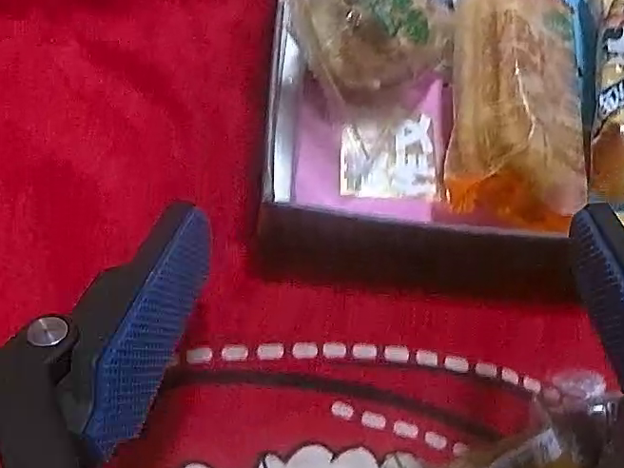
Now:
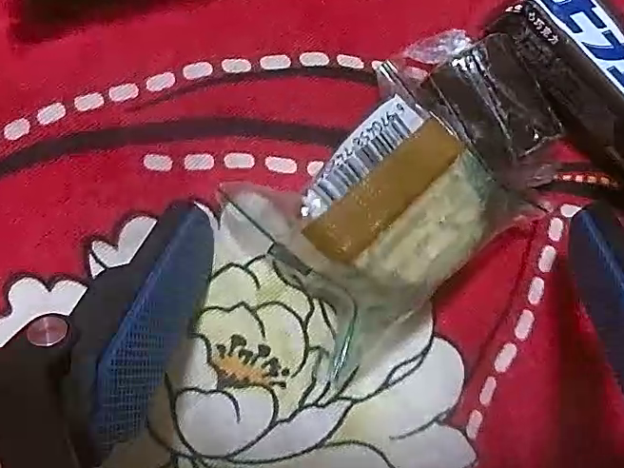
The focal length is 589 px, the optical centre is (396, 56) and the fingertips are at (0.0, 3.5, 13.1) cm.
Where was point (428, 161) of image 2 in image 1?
out of view
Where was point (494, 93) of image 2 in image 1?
[609, 438]
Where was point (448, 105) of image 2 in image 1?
[574, 433]
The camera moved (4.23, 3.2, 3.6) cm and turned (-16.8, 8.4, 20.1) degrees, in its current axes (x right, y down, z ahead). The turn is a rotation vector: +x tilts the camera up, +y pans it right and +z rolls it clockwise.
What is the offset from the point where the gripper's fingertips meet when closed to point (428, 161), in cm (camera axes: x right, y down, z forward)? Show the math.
Same point in image 1: out of view, so can't triangulate
Depth by eye ~ 11.2 cm
Right of the camera = (x - centre x) * depth / focal length = (428 - 396) * 11.2 / 589 = 0.6 cm
Down from the camera = (y - centre y) * depth / focal length = (161 - 56) * 11.2 / 589 = 2.0 cm
Offset = (right, down, depth) - fingertips = (0.6, 2.0, 11.2) - (0.0, 3.5, 13.1) = (0.6, -1.5, -1.9) cm
Between the fingers? no
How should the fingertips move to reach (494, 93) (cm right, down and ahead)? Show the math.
Same point in image 1: (609, 438)
Lens distortion: too large to triangulate
Depth by eye ~ 12.8 cm
Right of the camera = (x - centre x) * depth / focal length = (494 - 396) * 12.8 / 589 = 2.1 cm
Down from the camera = (y - centre y) * depth / focal length = (93 - 56) * 12.8 / 589 = 0.8 cm
Offset = (right, down, depth) - fingertips = (2.1, 0.8, 12.8) - (0.0, 3.5, 13.1) = (2.1, -2.7, -0.3) cm
Between the fingers? no
